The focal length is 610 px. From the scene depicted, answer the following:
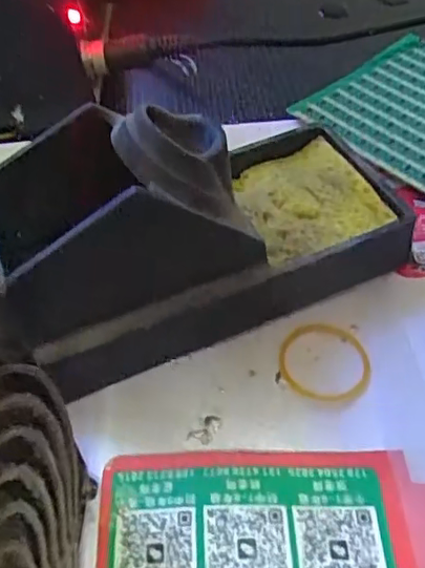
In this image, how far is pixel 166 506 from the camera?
18.8 centimetres

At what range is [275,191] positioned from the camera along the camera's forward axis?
0.811 feet

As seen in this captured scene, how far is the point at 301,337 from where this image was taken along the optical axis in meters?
0.23

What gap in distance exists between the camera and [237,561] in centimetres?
17.7

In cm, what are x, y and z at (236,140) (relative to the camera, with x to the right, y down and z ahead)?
(1.3, -7.5, 31.2)

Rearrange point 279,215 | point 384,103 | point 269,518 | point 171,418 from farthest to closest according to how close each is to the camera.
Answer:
point 384,103 → point 279,215 → point 171,418 → point 269,518

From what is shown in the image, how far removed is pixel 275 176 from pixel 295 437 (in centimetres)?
10.8

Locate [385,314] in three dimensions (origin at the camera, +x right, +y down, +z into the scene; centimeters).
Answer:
(6.6, 1.1, 23.6)

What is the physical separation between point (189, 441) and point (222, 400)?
19 mm

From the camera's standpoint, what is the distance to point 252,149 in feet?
0.86

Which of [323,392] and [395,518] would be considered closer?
[395,518]

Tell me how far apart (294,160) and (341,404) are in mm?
110

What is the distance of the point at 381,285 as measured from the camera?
0.24 m

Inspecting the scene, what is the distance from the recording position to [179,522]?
185 mm

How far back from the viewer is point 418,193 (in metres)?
0.27

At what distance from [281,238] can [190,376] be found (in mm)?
64

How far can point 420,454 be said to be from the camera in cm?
19.8

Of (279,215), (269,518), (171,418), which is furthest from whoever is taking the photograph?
(279,215)

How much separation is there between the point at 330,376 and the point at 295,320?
0.03 meters

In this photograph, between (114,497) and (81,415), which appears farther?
(81,415)

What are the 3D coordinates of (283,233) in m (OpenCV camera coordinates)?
(0.028, -0.020, 0.238)

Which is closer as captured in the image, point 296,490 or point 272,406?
point 296,490

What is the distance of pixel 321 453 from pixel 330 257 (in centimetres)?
6.7
